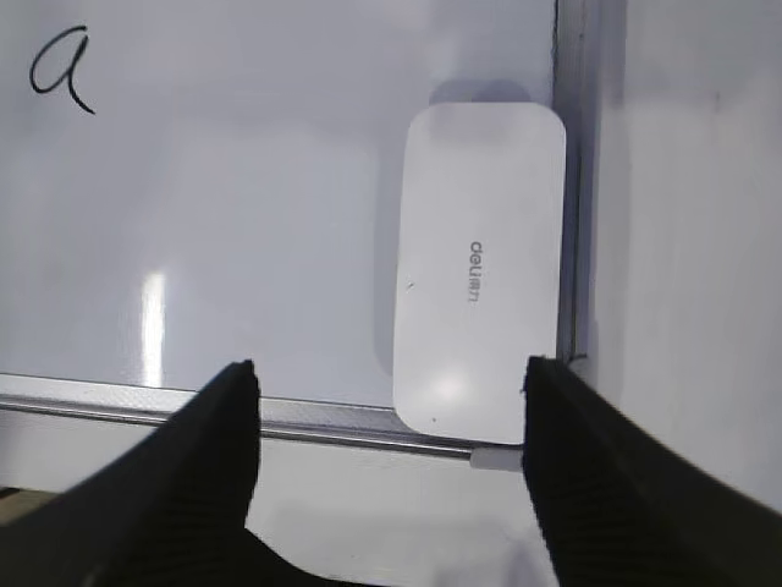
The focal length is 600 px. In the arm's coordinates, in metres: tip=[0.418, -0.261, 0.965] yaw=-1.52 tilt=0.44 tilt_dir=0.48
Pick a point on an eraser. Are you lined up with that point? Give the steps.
Eraser: pixel (479, 275)
Spot straight below the gripper: (439, 327)
Gap right in the image ≈ 0.016 m
Gap up in the image ≈ 0.020 m
Image right, in the arm's axes = (cos(yaw), sin(yaw)) = (cos(-1.52), sin(-1.52)) = (0.051, -0.999)
Image up, in the arm's axes = (-sin(yaw), cos(yaw)) = (0.999, 0.051)
Move = gap right · image right + gap up · image up = 0.016 · (0.051, -0.999) + 0.020 · (0.999, 0.051) = (0.021, -0.015) m
Target = tip + move = (0.418, -0.261) + (0.021, -0.015) = (0.439, -0.276) m
Length of the move = √(0.021² + (-0.015)²) = 0.026 m
Lined up (within 0.02 m)? 0.026 ≥ 0.02, so no
